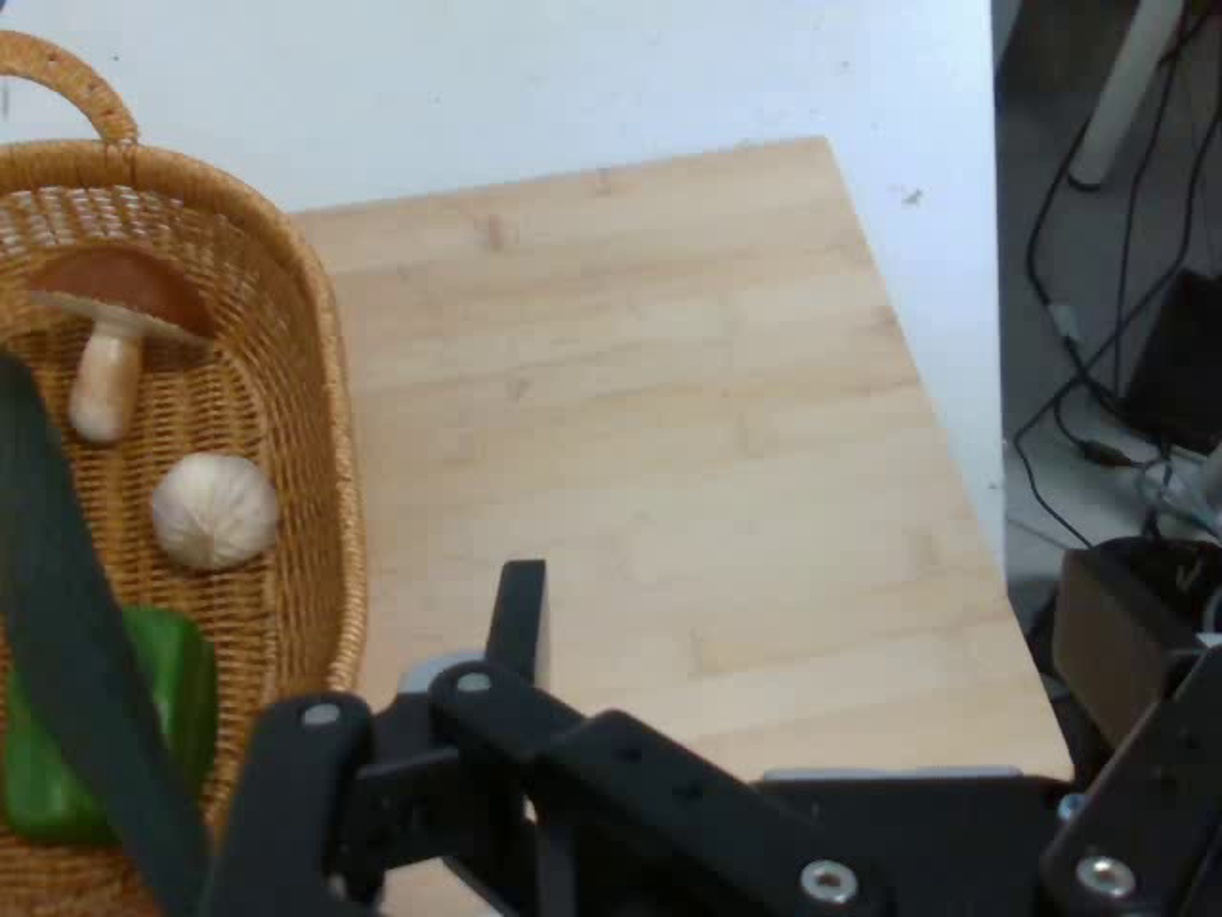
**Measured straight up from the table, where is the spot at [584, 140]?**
0.0 cm

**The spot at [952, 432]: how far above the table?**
0.0 cm

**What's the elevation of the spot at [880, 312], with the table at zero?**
1.6 cm

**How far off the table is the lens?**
48.1 cm

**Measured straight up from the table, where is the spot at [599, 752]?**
36.6 cm

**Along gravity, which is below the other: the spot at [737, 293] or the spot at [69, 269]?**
the spot at [737, 293]

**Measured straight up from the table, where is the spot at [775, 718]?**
1.7 cm

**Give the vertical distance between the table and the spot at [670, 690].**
1.6 cm

